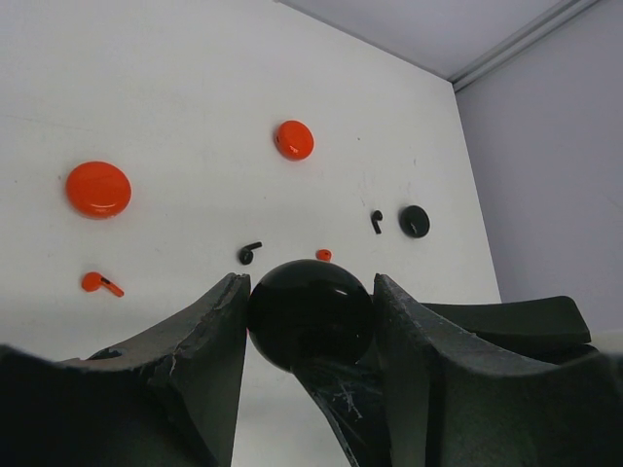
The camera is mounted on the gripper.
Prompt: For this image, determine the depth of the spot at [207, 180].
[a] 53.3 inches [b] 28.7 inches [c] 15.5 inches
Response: c

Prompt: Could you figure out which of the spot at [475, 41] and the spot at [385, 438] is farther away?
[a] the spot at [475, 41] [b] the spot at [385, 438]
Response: a

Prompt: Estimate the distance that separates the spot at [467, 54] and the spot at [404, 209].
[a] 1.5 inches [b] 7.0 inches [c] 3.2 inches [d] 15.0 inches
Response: d

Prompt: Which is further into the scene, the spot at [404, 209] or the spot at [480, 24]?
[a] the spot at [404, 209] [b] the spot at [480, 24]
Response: b

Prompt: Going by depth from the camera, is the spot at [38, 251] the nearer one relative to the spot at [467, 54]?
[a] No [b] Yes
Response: b

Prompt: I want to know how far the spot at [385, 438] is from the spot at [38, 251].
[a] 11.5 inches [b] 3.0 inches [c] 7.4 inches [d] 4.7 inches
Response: a

